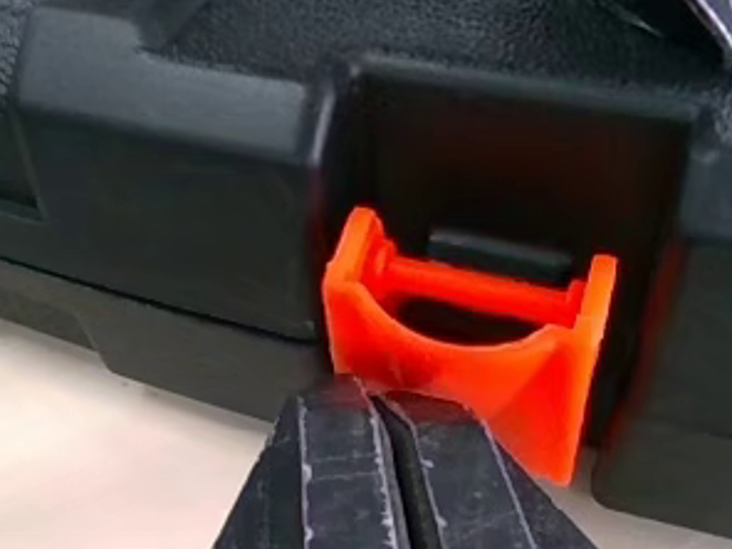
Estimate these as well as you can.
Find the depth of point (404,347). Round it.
4 inches
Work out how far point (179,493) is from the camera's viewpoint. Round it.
6 inches
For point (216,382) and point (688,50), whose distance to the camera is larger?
point (216,382)
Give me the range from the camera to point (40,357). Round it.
6 inches
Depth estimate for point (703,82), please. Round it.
4 inches
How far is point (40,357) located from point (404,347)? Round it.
3 inches
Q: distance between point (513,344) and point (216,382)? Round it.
2 inches
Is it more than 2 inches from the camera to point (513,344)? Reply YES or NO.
YES
